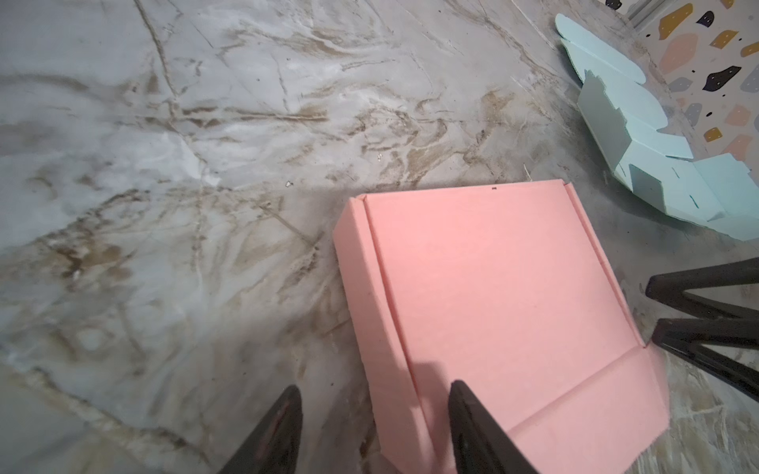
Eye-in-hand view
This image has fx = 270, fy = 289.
Operator: What lateral offset do the fingertips have to make up to be aligned with the pink paper box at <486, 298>, in mm?
Robot: Right: 51 mm
Operator: In the wrist camera image, does the gripper need to move up or down to point straight at the pink paper box?
Robot: Up
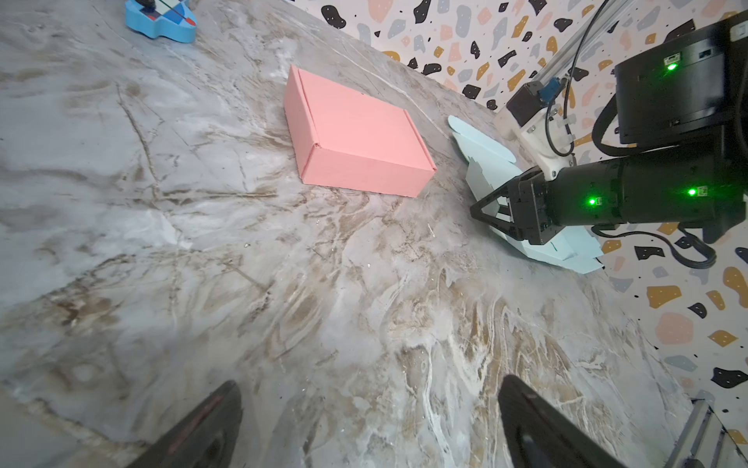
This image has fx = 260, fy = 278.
Operator: What lateral offset do the fingertips have to make up to be aligned with the pink paper box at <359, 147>, in mm?
Robot: Left: 6 mm
Operator: In the wrist camera image, does the gripper need to move up or down to point straight at the blue toy?
Robot: Up
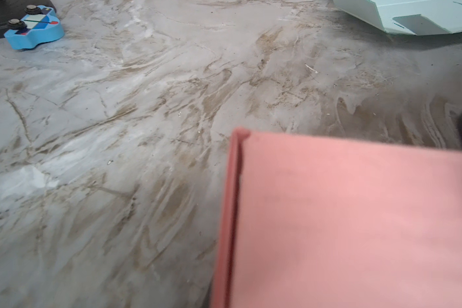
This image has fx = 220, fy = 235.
Operator: What lateral offset do the fingertips have to make up to be aligned with the blue toy, in mm?
Robot: Left: 236 mm
Operator: In the wrist camera image, does the gripper need to move up or down to point straight at the blue toy?
Robot: Up
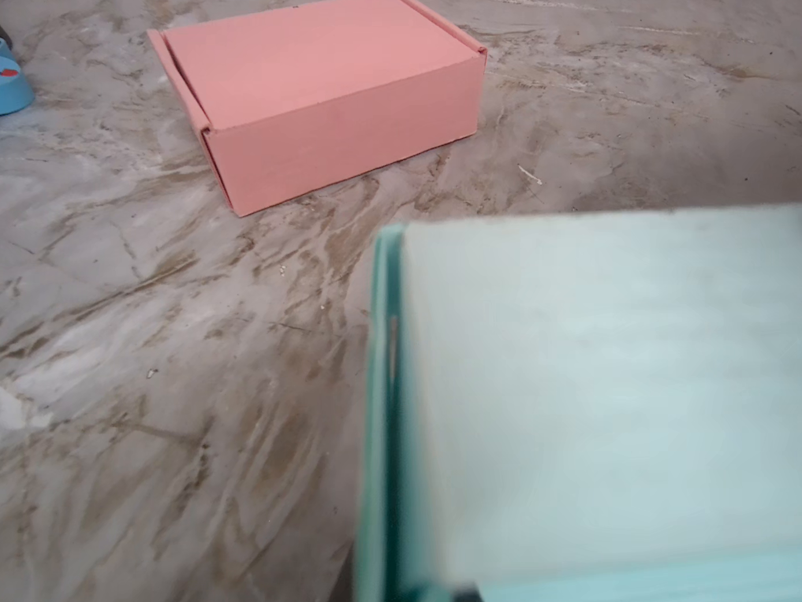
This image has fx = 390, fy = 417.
Operator: What lateral offset do the fingertips have to make up to be aligned with the lid at <265, 63>, in mm?
Robot: Left: 66 mm
Operator: In the wrist camera image, does the gripper need to move up or down to point straight at the lid at <265, 63>?
Robot: Up
